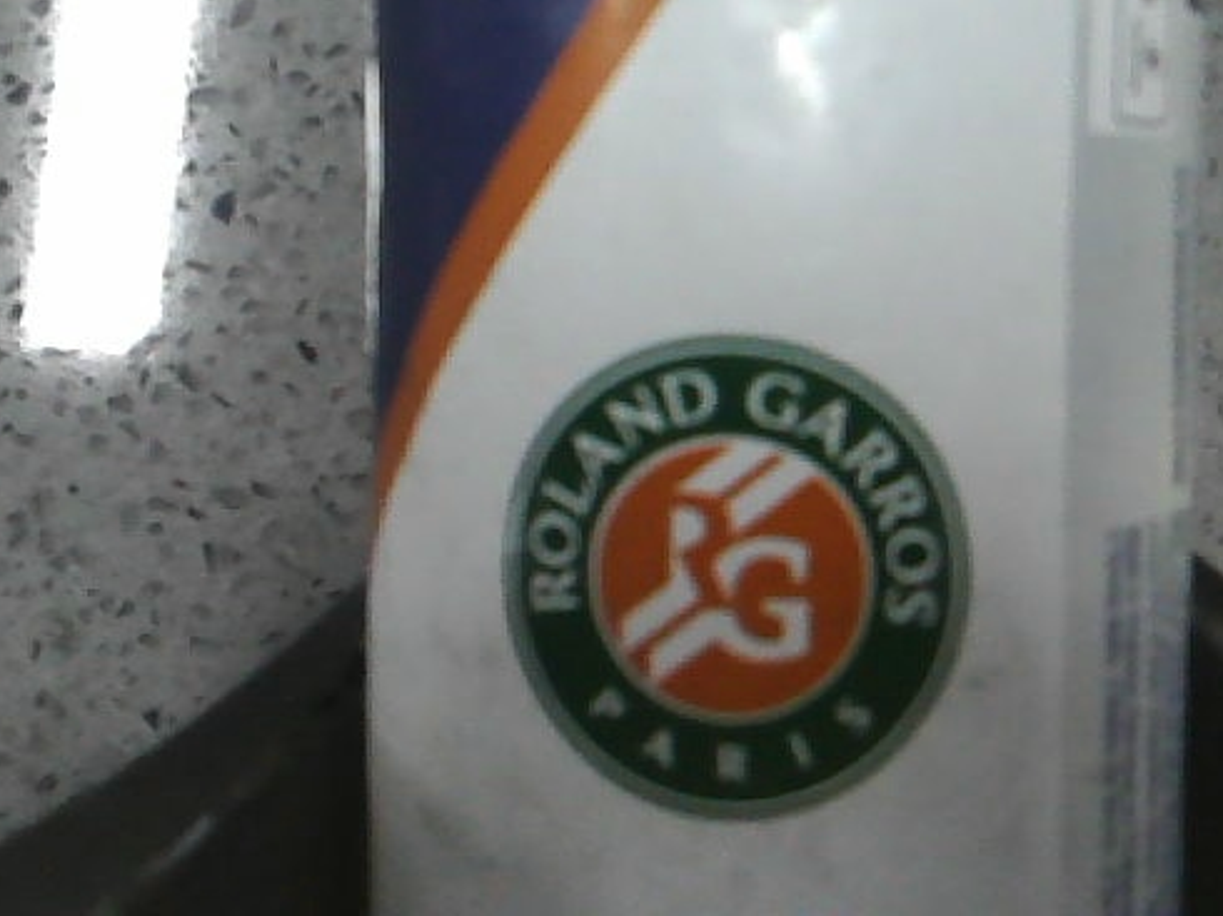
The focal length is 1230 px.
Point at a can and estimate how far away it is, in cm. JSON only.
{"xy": [737, 218], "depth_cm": 7.1}
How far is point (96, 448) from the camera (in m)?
0.135
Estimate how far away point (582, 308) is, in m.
0.072
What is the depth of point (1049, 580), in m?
0.075
